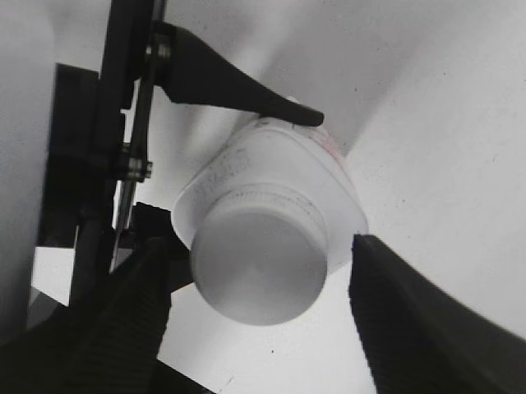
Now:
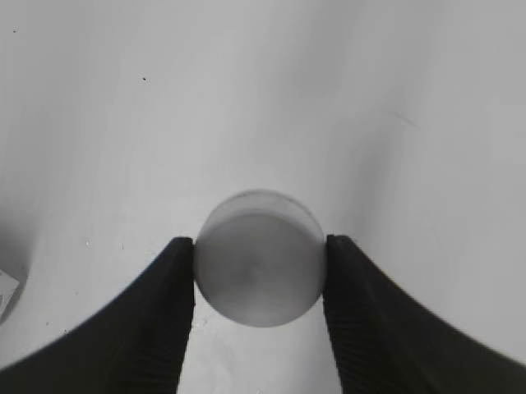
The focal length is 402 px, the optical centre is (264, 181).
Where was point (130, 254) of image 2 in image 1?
[493, 179]
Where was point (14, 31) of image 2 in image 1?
out of view
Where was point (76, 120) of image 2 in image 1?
out of view
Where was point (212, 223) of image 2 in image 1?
moved
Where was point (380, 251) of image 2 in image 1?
out of view
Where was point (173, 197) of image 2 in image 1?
out of view
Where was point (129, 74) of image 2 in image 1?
out of view
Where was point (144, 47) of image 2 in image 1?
out of view
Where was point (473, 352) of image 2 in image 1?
on the gripper
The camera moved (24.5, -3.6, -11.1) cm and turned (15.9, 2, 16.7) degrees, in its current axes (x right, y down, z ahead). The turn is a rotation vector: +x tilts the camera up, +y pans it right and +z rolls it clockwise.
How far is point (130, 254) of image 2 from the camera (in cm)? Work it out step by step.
Same point in image 1: (493, 179)
Lens distortion: small
Corrected for the turn = (493, 179) rotated by (-15.9, -2, -16.7) degrees = (484, 226)
Shift in x = 484 - 130 = 354 px
Pixels from centre = 484 - 264 = 220 px
Depth = (focal length * move right - pixels from centre * move ahead) / shift = (402 * 24.5 - 220 * (-11.1)) / 354 = (9849 - (-2442)) / 354 = 12291 / 354 = 34.7 cm
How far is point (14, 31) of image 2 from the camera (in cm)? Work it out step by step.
Same point in image 1: out of view, so can't triangulate
Depth by eye ≈ 34.1 cm
